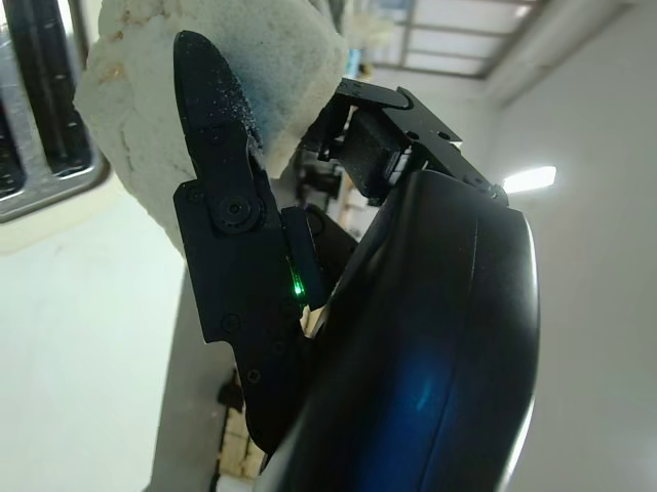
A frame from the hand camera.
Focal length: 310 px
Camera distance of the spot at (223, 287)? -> around 7.2 centimeters
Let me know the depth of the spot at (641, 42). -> around 236.8 centimeters
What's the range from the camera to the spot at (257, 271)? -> around 7.3 centimeters
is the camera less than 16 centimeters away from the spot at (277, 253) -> yes
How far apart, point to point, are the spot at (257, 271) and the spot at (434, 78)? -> around 498.7 centimeters
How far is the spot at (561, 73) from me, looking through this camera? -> around 324.4 centimeters
